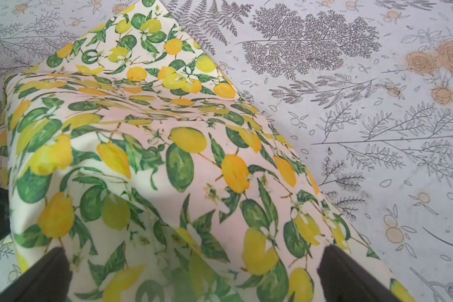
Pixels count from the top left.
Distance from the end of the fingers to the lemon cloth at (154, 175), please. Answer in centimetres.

Approx. 5cm.

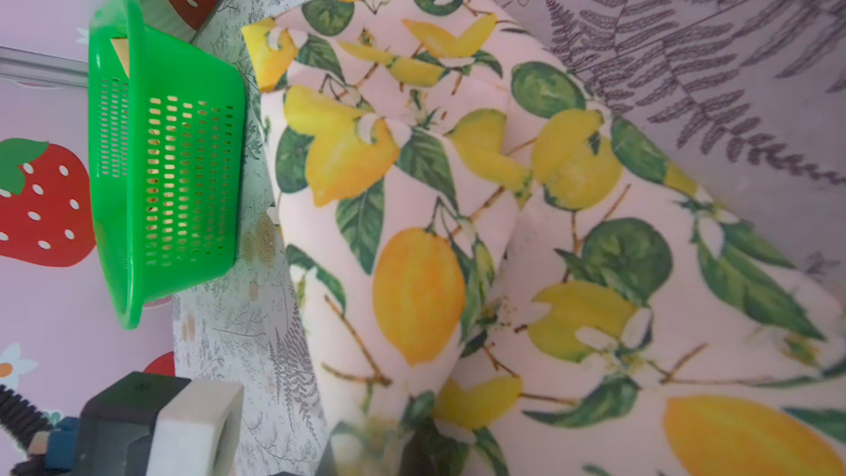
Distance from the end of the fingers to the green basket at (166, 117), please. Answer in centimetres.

Approx. 29cm.

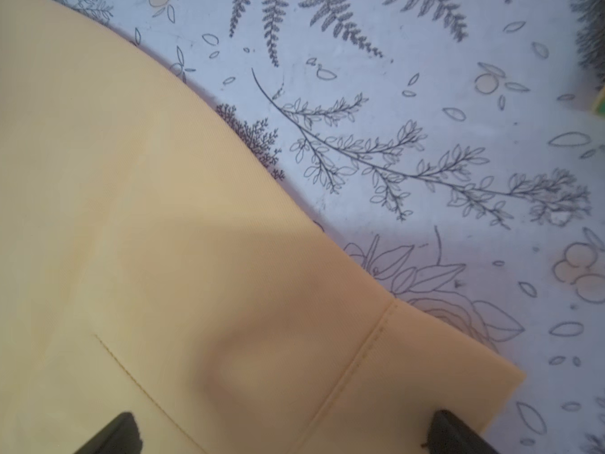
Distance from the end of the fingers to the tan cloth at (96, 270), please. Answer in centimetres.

Approx. 10cm.

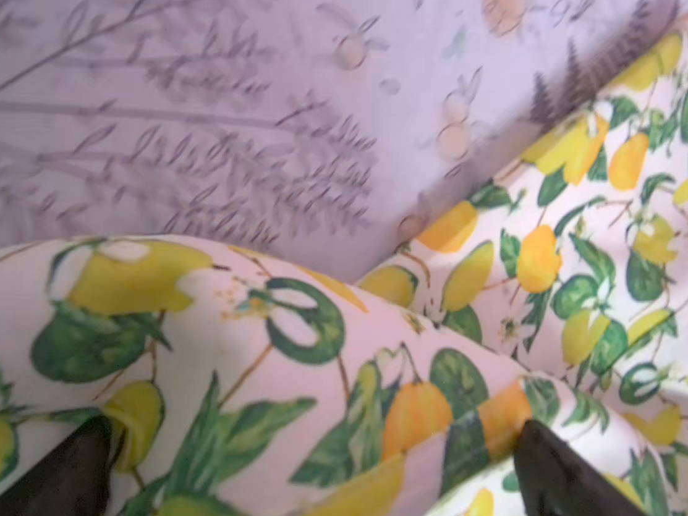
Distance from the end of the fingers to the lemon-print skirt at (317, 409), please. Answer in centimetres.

Approx. 3cm.

